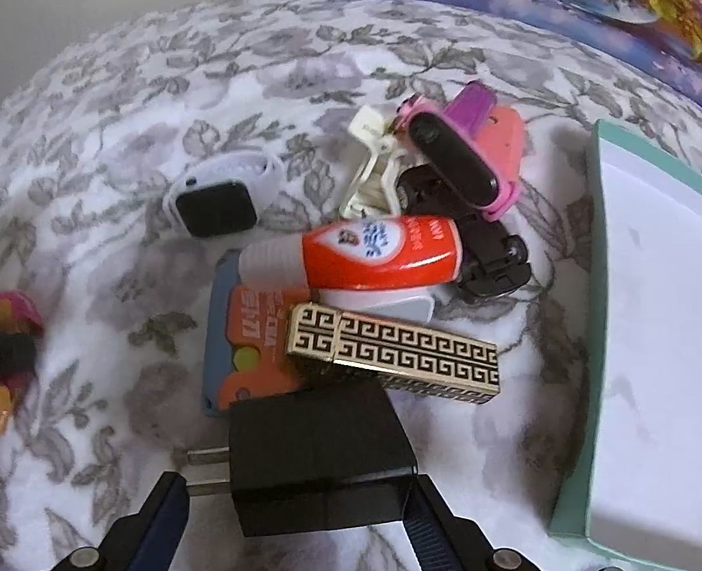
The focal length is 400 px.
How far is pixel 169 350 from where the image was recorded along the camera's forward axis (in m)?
0.163

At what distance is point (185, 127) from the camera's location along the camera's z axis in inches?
10.04

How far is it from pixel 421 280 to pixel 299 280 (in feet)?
0.132

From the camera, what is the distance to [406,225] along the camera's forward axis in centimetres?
13.3

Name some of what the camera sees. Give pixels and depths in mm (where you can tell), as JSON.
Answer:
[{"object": "teal box", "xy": [686, 337]}, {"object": "black charger", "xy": [319, 460], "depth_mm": 99}]

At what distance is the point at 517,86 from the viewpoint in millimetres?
264

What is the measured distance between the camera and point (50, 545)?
11.3 cm

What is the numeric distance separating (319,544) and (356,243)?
10.4 cm

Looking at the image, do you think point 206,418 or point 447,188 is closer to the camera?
point 206,418

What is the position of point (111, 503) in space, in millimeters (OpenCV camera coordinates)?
(-99, 87, 125)

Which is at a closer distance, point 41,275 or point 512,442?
point 512,442

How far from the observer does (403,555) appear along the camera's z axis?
115 mm

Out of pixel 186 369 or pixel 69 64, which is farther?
pixel 69 64

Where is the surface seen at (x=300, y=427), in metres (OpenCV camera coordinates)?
(-0.014, 0.041, 0.111)

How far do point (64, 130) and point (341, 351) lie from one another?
0.364m

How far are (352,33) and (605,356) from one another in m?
0.339

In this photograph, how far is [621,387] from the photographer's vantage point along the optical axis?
5.59 inches

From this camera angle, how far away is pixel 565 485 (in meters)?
0.117
